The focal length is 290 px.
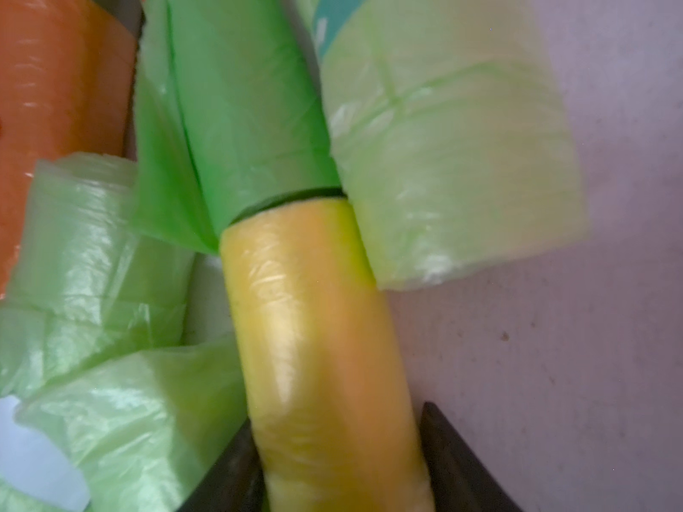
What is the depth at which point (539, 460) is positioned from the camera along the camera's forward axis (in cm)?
8.8

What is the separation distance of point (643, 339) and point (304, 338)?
0.311ft

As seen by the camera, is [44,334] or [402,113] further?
[44,334]

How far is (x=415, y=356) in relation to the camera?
9.9 centimetres

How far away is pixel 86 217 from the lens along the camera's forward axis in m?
0.089

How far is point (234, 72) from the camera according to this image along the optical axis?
0.263 ft

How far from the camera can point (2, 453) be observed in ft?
0.310

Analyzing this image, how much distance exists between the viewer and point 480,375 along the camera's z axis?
93 millimetres

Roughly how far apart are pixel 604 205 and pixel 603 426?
0.197ft

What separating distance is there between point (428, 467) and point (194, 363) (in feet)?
0.250

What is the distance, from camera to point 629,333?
8.1 centimetres

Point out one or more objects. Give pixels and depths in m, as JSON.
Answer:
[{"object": "yellow roll", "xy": [316, 355], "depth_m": 0.072}, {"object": "pale green roll", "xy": [448, 177], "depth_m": 0.054}]

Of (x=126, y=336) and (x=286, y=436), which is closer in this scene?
(x=286, y=436)

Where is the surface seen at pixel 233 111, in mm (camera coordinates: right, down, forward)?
(-30, -37, 79)

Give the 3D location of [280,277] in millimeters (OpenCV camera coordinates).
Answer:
(-15, 5, 73)

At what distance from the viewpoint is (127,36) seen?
0.123m

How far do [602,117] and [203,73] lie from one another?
0.378 feet
